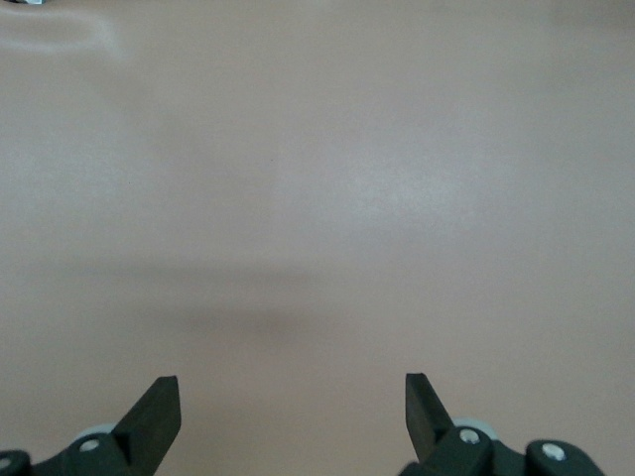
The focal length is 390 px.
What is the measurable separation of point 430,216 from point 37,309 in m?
0.71

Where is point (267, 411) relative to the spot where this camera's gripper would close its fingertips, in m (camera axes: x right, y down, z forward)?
(-0.081, 0.241, 0.506)

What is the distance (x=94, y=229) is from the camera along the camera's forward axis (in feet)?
2.19

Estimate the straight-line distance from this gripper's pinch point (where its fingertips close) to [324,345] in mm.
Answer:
511

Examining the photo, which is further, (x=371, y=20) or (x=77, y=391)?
(x=77, y=391)

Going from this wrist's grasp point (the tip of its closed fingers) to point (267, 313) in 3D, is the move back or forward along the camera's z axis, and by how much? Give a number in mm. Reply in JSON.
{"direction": "forward", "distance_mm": 498}

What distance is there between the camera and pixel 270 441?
672 millimetres

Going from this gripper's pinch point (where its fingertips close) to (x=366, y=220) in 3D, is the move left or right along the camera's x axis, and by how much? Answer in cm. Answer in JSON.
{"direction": "right", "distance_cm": 8.9}

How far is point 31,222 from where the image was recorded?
673mm

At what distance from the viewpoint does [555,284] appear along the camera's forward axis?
635mm

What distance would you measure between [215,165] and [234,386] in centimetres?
38.5

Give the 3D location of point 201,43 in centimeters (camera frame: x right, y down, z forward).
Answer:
(-19.9, -33.2, 64.4)

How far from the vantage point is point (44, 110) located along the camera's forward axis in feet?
2.17

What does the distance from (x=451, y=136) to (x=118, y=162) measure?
0.57 metres

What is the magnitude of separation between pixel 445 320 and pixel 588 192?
0.31 meters

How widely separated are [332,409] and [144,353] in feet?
1.13

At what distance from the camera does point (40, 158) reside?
0.67 m

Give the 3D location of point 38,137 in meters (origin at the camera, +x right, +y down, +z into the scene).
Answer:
(-0.493, -0.179, 0.665)

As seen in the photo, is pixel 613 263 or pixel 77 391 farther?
pixel 77 391

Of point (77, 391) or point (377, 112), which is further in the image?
point (77, 391)

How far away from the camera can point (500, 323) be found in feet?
2.11

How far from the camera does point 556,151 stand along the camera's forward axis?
624 mm

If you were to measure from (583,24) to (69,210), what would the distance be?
0.92 metres

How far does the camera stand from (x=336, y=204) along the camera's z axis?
0.65 meters

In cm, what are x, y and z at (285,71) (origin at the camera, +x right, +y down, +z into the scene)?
(-5.8, -28.0, 63.9)
